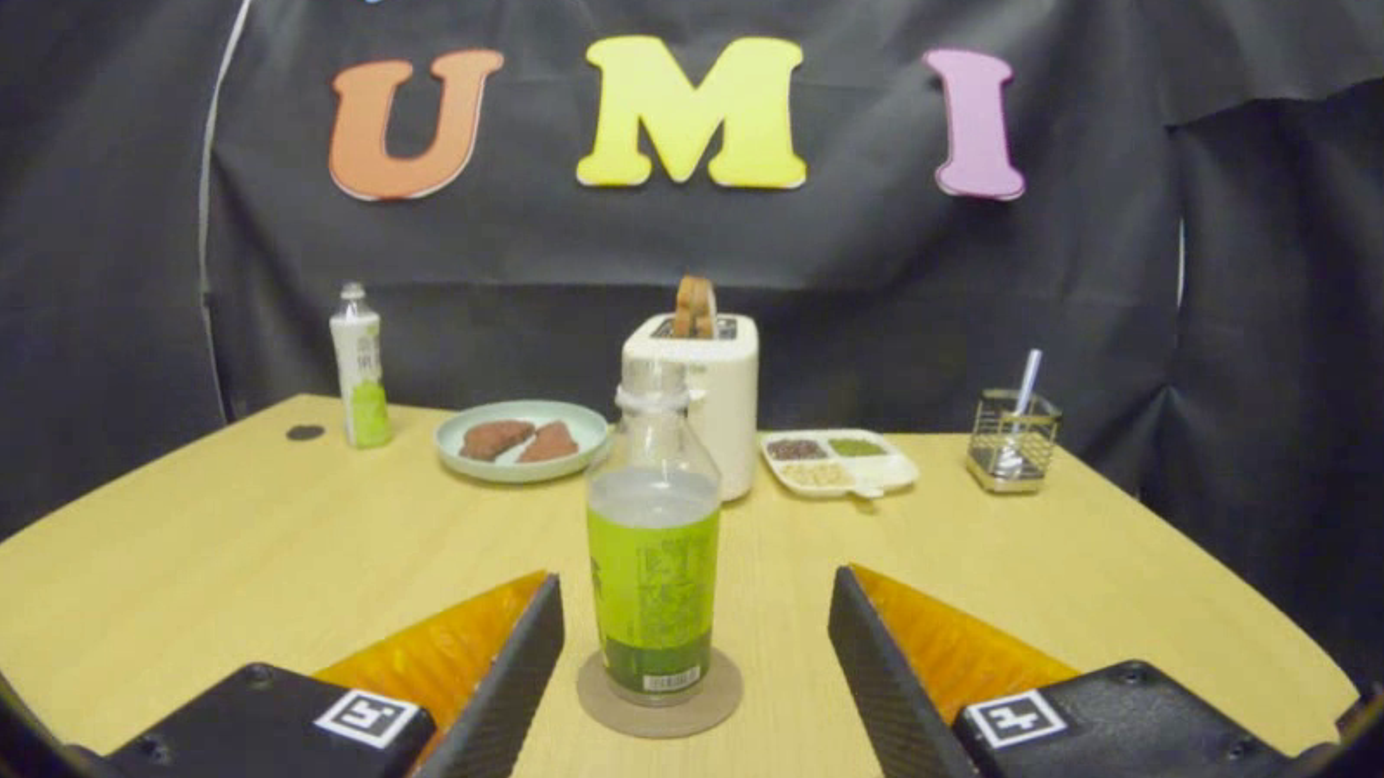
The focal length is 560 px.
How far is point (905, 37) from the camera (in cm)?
70.9
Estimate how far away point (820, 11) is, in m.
0.707
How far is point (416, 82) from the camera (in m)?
0.725
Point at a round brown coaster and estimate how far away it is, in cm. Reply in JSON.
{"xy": [685, 718], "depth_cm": 23.9}
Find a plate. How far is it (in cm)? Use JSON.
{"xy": [539, 411], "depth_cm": 71.3}
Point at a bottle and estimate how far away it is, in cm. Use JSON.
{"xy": [655, 480], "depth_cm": 22.4}
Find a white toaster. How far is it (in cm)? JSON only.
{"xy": [716, 359], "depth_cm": 48.9}
